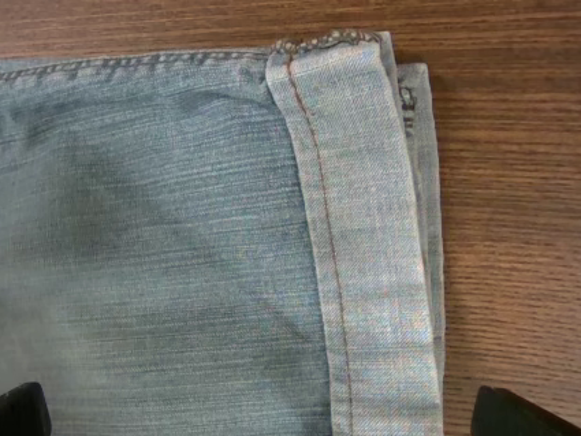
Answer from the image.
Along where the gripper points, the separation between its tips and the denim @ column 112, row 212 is 4 inches.
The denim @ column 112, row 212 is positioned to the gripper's left.
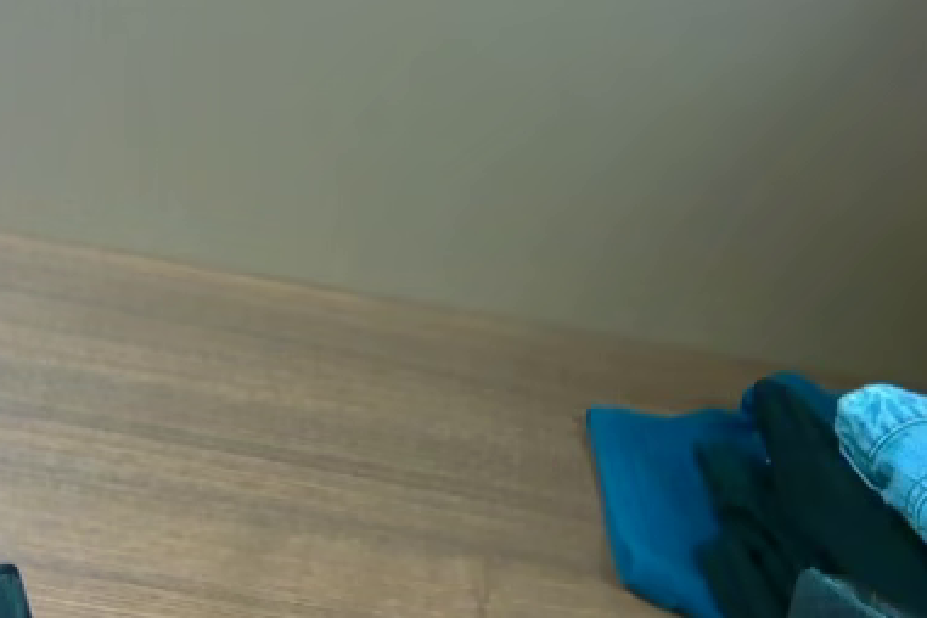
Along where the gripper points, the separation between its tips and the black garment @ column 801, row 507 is 9 inches.
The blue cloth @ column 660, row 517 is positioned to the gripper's right.
